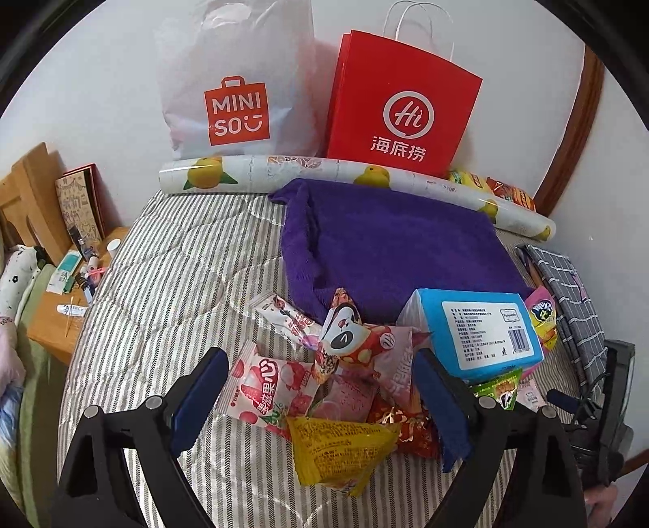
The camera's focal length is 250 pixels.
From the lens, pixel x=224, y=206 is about 33.4 cm away.
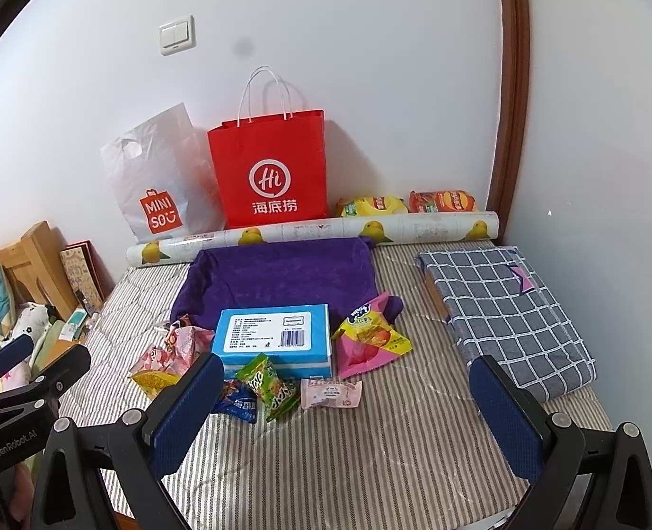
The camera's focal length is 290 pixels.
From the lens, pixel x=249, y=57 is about 50.6 cm away.
